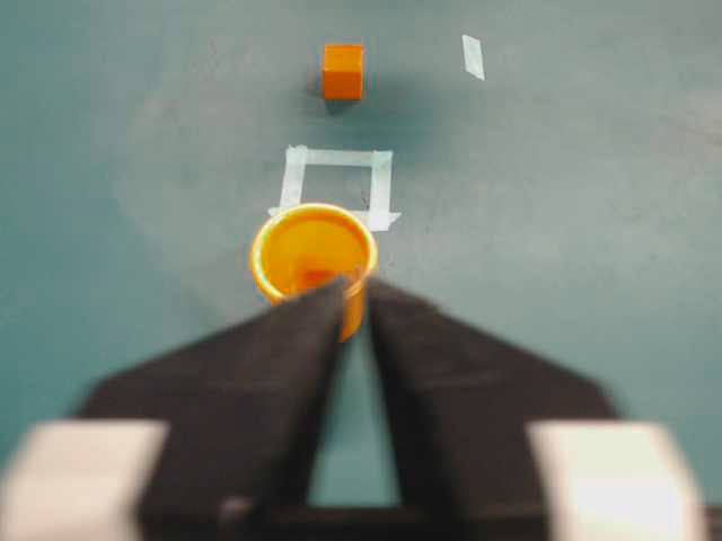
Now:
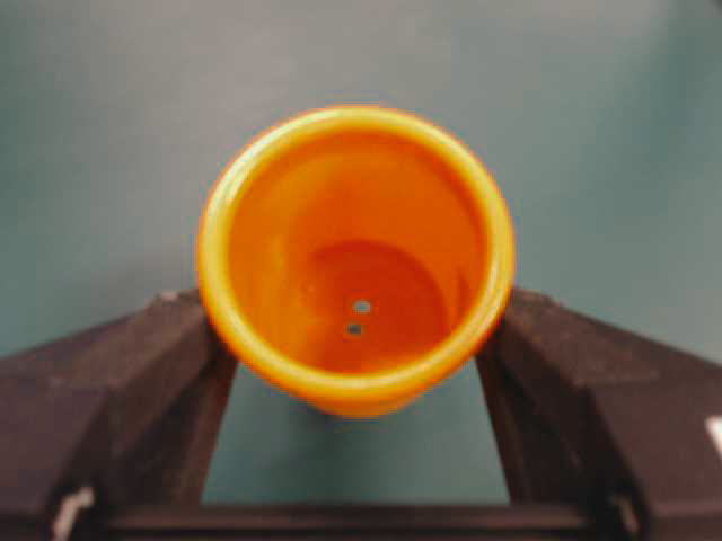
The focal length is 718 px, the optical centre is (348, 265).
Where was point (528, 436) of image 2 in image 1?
on the gripper
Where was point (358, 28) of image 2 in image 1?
[660, 174]
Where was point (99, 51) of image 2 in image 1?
[516, 149]
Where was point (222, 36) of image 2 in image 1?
[584, 159]
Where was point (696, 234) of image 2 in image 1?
out of view
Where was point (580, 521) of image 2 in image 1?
on the gripper
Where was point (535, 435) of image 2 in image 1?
on the gripper
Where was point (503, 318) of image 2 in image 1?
on the gripper
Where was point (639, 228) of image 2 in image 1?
out of view
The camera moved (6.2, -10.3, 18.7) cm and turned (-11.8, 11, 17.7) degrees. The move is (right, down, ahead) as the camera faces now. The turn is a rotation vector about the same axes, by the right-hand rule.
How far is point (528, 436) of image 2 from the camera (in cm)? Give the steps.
Match in image 1: it moves with the camera, so can't triangulate
Estimated depth ~ 12.1 cm
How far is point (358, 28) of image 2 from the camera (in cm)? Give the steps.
Match in image 1: (660, 174)
Lens distortion: small
Without the rotation = (660, 174) rotated by (11.8, -11, -17.7) degrees = (458, -42)
Shift in x = 458 - 358 = 100 px
Pixels from centre = 458 - 348 = 110 px
Depth = (focal length * move right - pixels from centre * move ahead) / shift = (718 * 6.2 - 110 * 18.7) / 100 = (4451.6 - 2057) / 100 = 2394.6 / 100 = 23.9 cm
